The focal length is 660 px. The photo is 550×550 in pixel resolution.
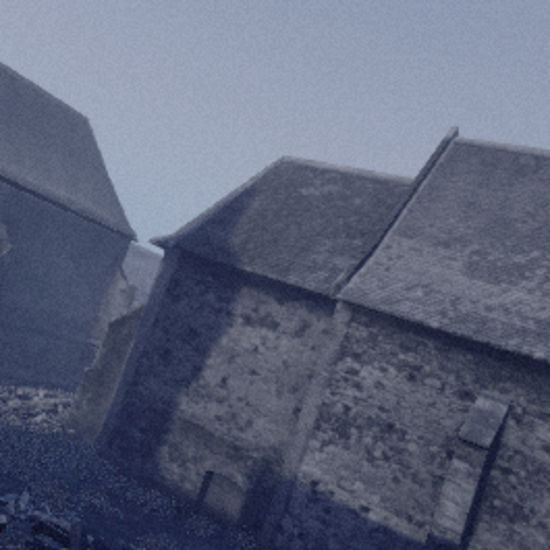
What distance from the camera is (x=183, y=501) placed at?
1901 cm

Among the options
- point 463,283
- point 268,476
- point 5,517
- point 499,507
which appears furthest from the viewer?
point 268,476

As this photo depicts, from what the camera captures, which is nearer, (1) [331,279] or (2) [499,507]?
(2) [499,507]

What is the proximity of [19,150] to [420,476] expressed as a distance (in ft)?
65.0

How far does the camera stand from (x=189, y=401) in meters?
19.6

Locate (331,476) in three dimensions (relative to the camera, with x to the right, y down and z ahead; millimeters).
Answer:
(1365, 4820, 16487)

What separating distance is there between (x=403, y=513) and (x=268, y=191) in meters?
11.3

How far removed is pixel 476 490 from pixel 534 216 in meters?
7.67

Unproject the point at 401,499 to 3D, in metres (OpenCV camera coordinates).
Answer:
(2.90, 5.07, 15.59)

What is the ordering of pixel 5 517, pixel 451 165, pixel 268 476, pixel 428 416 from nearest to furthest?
pixel 5 517
pixel 428 416
pixel 268 476
pixel 451 165

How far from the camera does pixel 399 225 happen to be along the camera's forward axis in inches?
744

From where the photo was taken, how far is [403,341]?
53.9ft

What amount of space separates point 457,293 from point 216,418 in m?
7.58

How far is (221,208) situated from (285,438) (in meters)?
7.99

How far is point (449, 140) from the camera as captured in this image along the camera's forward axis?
20.9m

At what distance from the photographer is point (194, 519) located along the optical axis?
61.5 ft

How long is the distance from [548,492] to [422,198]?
8706 mm

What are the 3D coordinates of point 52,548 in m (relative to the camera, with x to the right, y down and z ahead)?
(-4.06, 4.97, 12.58)

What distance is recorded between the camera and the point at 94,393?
77.5 feet

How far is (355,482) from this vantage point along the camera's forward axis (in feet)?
53.0

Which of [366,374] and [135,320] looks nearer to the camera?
[366,374]

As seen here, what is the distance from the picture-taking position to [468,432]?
1436 cm

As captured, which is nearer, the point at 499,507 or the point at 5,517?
the point at 5,517
